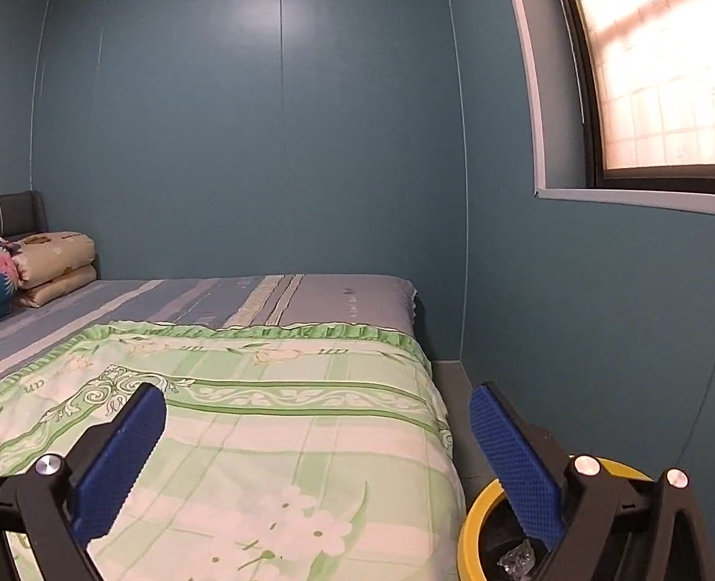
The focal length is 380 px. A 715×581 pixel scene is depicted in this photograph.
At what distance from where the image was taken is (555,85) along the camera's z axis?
2.704 ft

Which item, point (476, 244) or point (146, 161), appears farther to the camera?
point (146, 161)

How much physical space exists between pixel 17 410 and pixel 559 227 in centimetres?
125.6

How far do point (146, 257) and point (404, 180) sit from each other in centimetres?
144.2

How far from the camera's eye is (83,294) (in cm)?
154.0

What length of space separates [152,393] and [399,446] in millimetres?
447

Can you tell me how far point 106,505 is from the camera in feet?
0.214

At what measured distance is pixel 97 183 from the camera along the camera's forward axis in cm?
176.4

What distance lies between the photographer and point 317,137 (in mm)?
1663

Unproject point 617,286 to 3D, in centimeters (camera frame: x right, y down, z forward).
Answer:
(46.8, -0.3, 55.6)

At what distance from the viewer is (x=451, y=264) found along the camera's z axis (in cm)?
177.0

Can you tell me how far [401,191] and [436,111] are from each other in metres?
0.421

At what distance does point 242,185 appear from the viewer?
1736mm

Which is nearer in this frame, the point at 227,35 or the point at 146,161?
the point at 227,35

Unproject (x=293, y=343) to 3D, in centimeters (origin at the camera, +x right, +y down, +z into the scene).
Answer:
(-14.6, 12.3, 85.1)

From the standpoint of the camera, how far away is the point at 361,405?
0.588 meters

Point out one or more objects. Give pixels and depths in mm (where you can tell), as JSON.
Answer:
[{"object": "yellow-rimmed bin", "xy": [473, 540], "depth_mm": 299}, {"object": "bed", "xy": [257, 321]}]

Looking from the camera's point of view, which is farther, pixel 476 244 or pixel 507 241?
pixel 476 244
